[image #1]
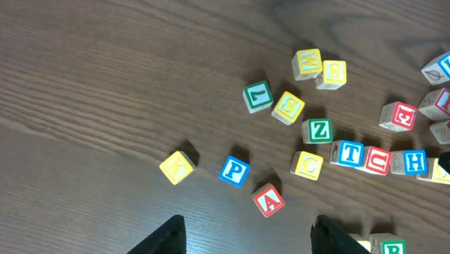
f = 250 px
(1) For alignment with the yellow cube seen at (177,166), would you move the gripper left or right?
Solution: left
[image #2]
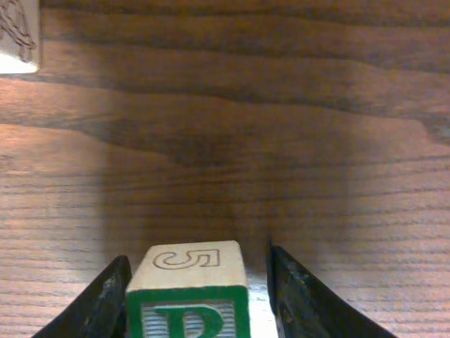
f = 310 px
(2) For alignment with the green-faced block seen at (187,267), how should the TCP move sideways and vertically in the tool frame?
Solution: left 0.1 cm, then up 1.2 cm
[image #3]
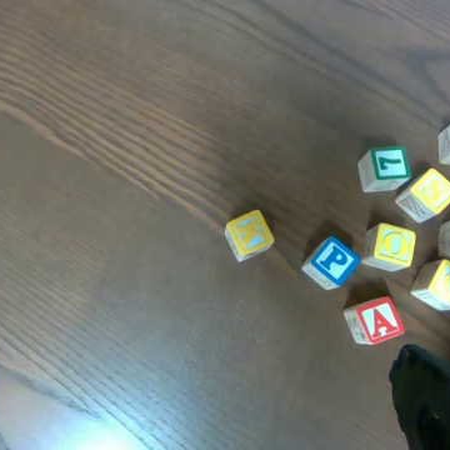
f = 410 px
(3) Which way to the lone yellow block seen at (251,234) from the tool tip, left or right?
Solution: right
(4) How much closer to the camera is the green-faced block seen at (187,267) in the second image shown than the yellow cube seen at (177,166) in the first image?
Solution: 22.1 cm
